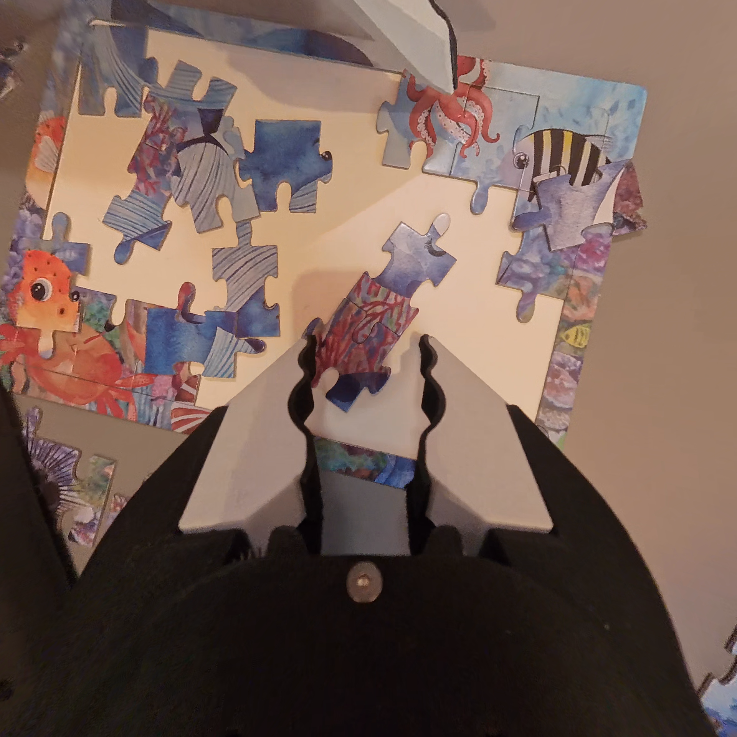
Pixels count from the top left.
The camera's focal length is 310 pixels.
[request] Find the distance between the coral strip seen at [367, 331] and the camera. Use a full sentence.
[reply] The z-distance from the camera to the coral strip seen at [367, 331] is 6.2 inches.
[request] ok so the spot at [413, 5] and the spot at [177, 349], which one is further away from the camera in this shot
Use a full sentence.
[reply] Comparing how far the spot at [413, 5] and the spot at [177, 349] are from the camera, the farther is the spot at [177, 349].
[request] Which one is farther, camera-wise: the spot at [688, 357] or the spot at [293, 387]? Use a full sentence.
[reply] Measured from the camera, the farther of the spot at [688, 357] and the spot at [293, 387] is the spot at [688, 357].
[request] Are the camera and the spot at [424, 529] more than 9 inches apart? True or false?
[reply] false
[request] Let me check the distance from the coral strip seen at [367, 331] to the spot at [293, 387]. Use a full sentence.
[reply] Taking depth into account, the coral strip seen at [367, 331] and the spot at [293, 387] are 2.7 inches apart.
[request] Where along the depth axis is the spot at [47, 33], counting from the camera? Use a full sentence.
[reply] The z-distance from the camera to the spot at [47, 33] is 6.5 inches.
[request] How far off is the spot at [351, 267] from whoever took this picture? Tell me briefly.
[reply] The spot at [351, 267] sits 6.2 inches from the camera.
